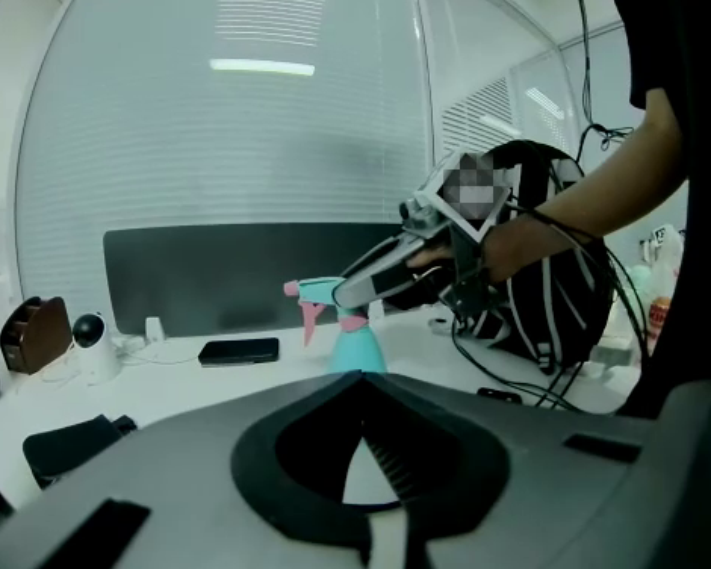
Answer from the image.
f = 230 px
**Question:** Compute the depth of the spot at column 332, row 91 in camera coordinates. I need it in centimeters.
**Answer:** 49

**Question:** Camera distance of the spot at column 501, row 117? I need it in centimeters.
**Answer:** 71

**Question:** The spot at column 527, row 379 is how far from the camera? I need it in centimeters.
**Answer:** 32

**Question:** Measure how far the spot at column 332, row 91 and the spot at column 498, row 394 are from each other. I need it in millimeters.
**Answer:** 768

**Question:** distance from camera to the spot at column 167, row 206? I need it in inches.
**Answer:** 17

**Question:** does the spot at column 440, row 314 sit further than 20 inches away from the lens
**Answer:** Yes

